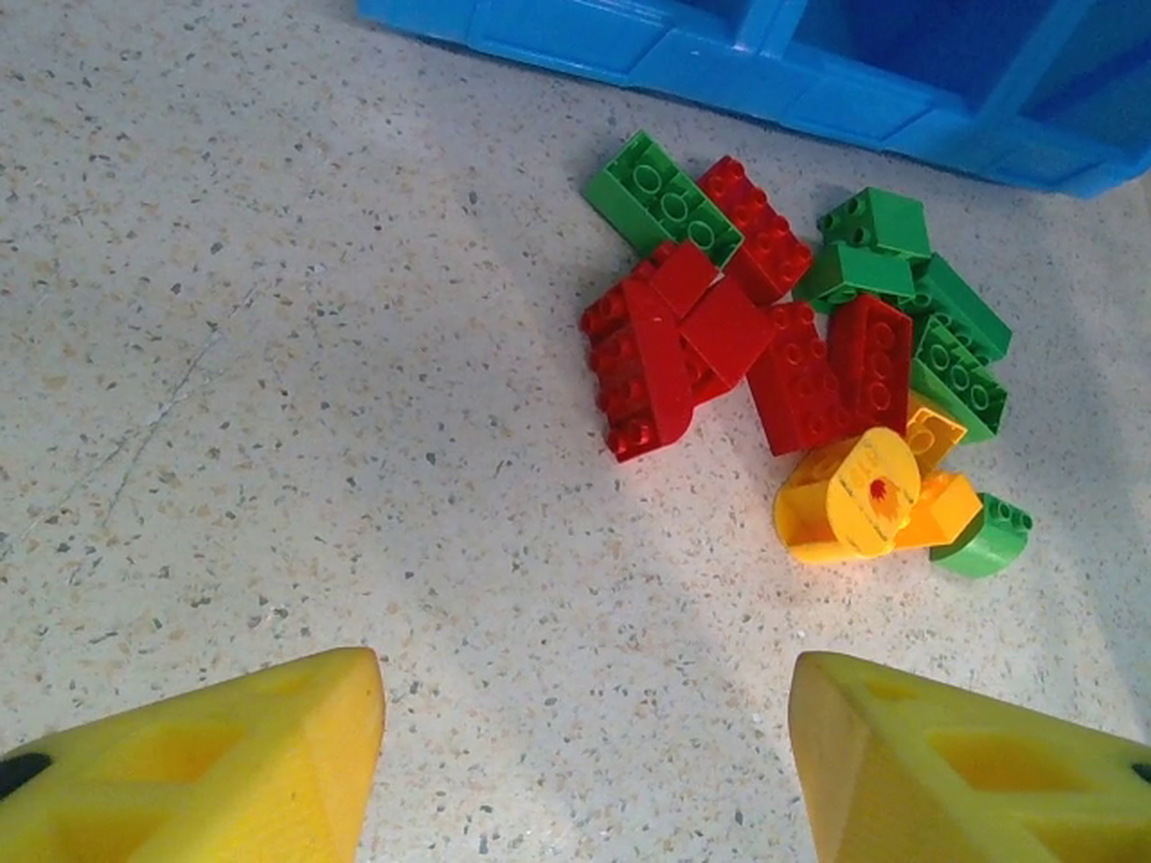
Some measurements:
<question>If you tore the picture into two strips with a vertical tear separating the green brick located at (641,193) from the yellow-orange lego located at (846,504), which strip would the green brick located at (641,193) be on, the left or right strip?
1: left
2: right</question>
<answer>1</answer>
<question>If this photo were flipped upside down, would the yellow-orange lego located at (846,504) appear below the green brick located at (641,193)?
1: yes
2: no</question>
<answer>2</answer>
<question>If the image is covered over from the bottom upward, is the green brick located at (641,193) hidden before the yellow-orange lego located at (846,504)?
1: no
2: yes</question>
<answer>1</answer>
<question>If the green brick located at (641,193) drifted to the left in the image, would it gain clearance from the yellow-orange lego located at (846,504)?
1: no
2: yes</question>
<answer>2</answer>
